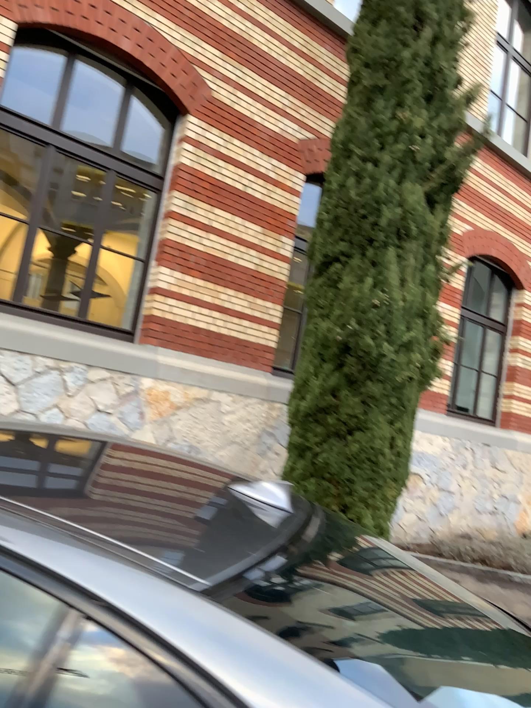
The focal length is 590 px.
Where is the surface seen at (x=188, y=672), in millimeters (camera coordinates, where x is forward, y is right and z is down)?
(774, -100, 427)

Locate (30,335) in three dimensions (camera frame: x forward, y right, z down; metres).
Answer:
(5.00, -1.98, -0.10)

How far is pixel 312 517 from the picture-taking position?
4.52ft

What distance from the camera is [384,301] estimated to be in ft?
16.3

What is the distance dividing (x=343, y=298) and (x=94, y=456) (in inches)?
154

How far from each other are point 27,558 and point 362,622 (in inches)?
28.6

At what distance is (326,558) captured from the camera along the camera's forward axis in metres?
1.24

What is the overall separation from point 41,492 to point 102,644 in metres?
0.34

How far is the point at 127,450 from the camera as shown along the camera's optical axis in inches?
54.2

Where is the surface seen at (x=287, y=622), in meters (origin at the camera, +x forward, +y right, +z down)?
(0.90, 0.04, 0.42)

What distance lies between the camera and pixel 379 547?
147cm

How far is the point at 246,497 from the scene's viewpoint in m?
1.37

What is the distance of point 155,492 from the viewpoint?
1183 millimetres

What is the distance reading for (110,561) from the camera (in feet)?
2.92

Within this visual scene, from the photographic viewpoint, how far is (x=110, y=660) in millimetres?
781
